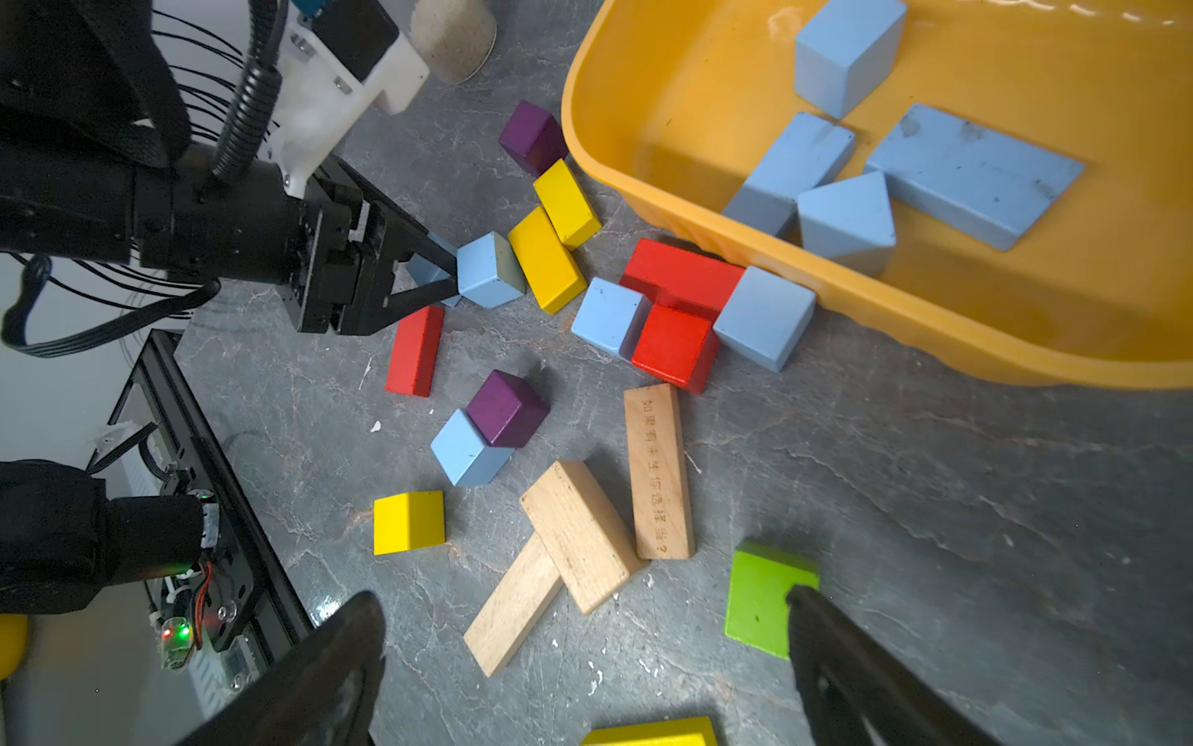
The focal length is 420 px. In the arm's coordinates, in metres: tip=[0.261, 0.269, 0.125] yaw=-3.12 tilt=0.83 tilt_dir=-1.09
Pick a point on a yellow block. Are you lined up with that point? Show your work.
Yellow block: at (548, 265)
Where the gripper would land if lowered vertically: (688, 552)
Gap right in the image: about -0.074 m
Gap up in the image: about 0.145 m
Image right, in the arm's axes = (cos(yaw), sin(yaw)) = (cos(-3.12), sin(-3.12)) = (-1.000, -0.022)
Image up, in the arm's axes = (-sin(yaw), cos(yaw)) = (0.022, -1.000)
Move = gap right * image right + gap up * image up = -0.074 * (-1.000, -0.022) + 0.145 * (0.022, -1.000) = (0.077, -0.143) m
Target = tip + move = (0.261, 0.269) + (0.077, -0.143) = (0.338, 0.126) m
Length of the move = sqrt(0.077^2 + (-0.143)^2) = 0.162 m
Lined up (within 0.02 m)? 0.162 >= 0.02, so no
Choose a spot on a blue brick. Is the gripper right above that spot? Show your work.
Blue brick: at (764, 319)
Where the gripper would land if lowered vertically: (688, 552)
Gap right in the image: about 0.041 m
Gap up in the image: about 0.089 m
Image right, in the arm's axes = (cos(yaw), sin(yaw)) = (cos(-3.12), sin(-3.12)) = (-1.000, -0.022)
Image up, in the arm's axes = (-sin(yaw), cos(yaw)) = (0.022, -1.000)
Move = gap right * image right + gap up * image up = 0.041 * (-1.000, -0.022) + 0.089 * (0.022, -1.000) = (-0.039, -0.090) m
Target = tip + move = (0.261, 0.269) + (-0.039, -0.090) = (0.222, 0.179) m
Length of the move = sqrt((-0.039)^2 + (-0.090)^2) = 0.098 m
Lined up (within 0.02 m)? 0.098 >= 0.02, so no
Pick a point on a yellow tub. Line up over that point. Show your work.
Yellow tub: at (1075, 309)
Where the gripper would land if lowered vertically: (688, 552)
Gap right in the image: about 0.142 m
Gap up in the image: about 0.085 m
Image right, in the arm's axes = (cos(yaw), sin(yaw)) = (cos(-3.12), sin(-3.12)) = (-1.000, -0.022)
Image up, in the arm's axes = (-sin(yaw), cos(yaw)) = (0.022, -1.000)
Move = gap right * image right + gap up * image up = 0.142 * (-1.000, -0.022) + 0.085 * (0.022, -1.000) = (-0.140, -0.088) m
Target = tip + move = (0.261, 0.269) + (-0.140, -0.088) = (0.121, 0.181) m
Length of the move = sqrt((-0.140)^2 + (-0.088)^2) = 0.165 m
Lined up already (within 0.02 m)? 0.165 >= 0.02, so no
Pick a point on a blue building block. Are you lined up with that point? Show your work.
Blue building block: at (963, 172)
Where the gripper would land if lowered vertically: (688, 552)
Gap right in the image: about 0.116 m
Gap up in the image: about 0.136 m
Image right, in the arm's axes = (cos(yaw), sin(yaw)) = (cos(-3.12), sin(-3.12)) = (-1.000, -0.022)
Image up, in the arm's axes = (-sin(yaw), cos(yaw)) = (0.022, -1.000)
Move = gap right * image right + gap up * image up = 0.116 * (-1.000, -0.022) + 0.136 * (0.022, -1.000) = (-0.113, -0.139) m
Target = tip + move = (0.261, 0.269) + (-0.113, -0.139) = (0.148, 0.130) m
Length of the move = sqrt((-0.113)^2 + (-0.139)^2) = 0.179 m
Lined up (within 0.02 m)? 0.179 >= 0.02, so no
